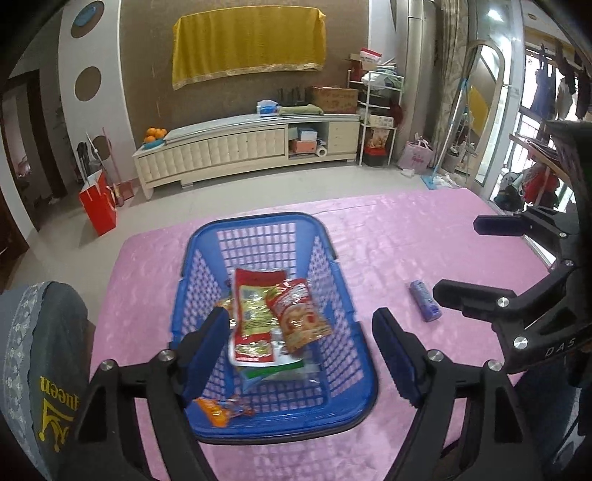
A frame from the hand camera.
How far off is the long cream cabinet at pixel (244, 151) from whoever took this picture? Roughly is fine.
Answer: approx. 142 cm
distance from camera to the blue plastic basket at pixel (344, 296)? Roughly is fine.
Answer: approx. 22 cm
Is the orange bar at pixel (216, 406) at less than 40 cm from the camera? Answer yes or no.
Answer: yes
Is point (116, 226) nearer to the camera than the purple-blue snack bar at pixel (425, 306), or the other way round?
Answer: the purple-blue snack bar at pixel (425, 306)
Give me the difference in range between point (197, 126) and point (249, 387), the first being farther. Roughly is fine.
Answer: approx. 110 cm
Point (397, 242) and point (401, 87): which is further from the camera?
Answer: point (401, 87)
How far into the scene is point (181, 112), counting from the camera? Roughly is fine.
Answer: approx. 134 cm
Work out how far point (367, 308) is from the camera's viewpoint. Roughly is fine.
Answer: approx. 34 cm
